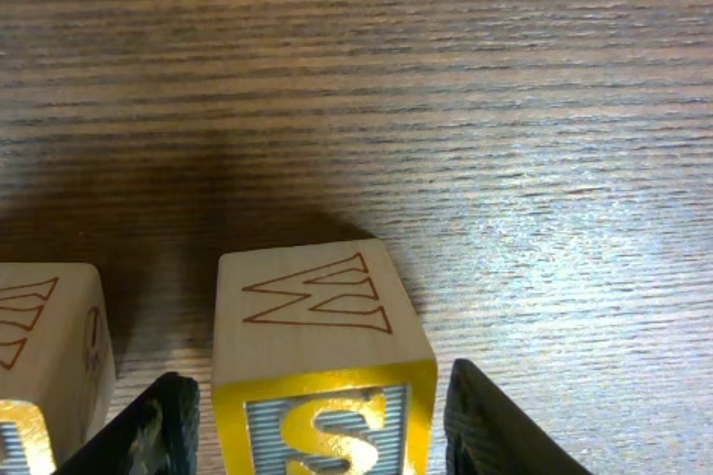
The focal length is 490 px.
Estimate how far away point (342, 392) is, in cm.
6.6
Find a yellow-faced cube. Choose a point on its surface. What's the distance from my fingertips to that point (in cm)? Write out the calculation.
Where the fingertips would meet: pixel (299, 398), depth ≈ 9.5 cm
Yellow-faced cube: pixel (325, 372), depth ≈ 6.4 cm
Forward = object depth - fingertip depth = 6.4 - 9.5 = -3.1 cm
Right of the fingertips ≈ 0.4 cm
Down from the fingertips ≈ -1.4 cm
Distance = sqrt(forward^2 + right^2 + down^2) = sqrt((-3.1)^2 + 0.4^2 + (-1.4)^2) = 3.4 cm
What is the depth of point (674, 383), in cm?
11.9
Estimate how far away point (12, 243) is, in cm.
8.3
